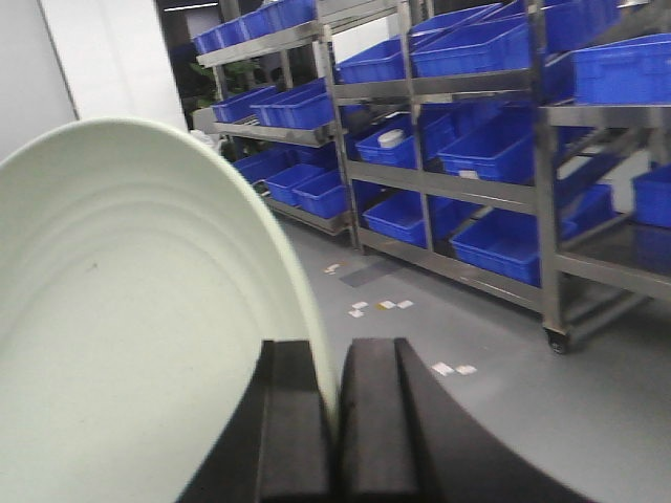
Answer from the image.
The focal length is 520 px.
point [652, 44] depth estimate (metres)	1.39
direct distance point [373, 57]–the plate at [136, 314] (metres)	2.47
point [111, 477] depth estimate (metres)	0.17
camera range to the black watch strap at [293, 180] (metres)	Black watch strap not found
